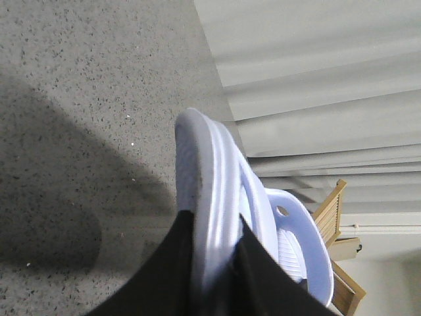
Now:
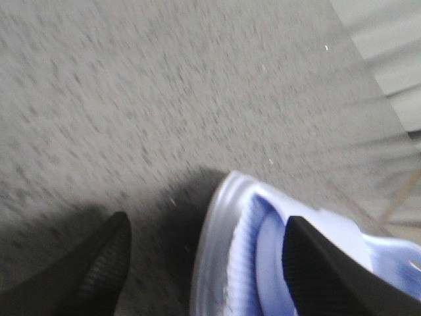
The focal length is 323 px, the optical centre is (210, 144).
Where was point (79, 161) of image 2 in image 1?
out of view
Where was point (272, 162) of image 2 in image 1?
[130, 121]
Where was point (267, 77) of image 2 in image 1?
[139, 57]
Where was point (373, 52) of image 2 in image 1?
[230, 82]
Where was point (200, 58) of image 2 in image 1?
[85, 15]
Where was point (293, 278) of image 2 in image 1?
on the gripper
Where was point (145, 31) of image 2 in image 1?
out of view
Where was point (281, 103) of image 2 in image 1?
[147, 82]
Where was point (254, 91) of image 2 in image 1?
[126, 62]
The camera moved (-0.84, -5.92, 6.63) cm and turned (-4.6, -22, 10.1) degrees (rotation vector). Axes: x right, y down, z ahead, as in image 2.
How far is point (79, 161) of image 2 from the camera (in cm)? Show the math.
In image 1: out of view, so can't triangulate
Estimated depth ≈ 13.4 cm
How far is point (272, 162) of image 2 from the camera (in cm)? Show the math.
In image 1: (130, 121)
Lens distortion: small
Without the rotation = (130, 121) rotated by (4.6, 22, -10.1) degrees = (250, 99)
Parallax in y = 99 - 162 = -63 px
Pixels from centre = 99 - 144 = -45 px
Depth = (focal length × move down - pixels from centre × move ahead) / parallax = (323 × (-5.92) - (-45) × 6.63) / (-63) = (-1912.16 - (-298.35)) / (-63) = -1613.81 / (-63) = 25.6 cm
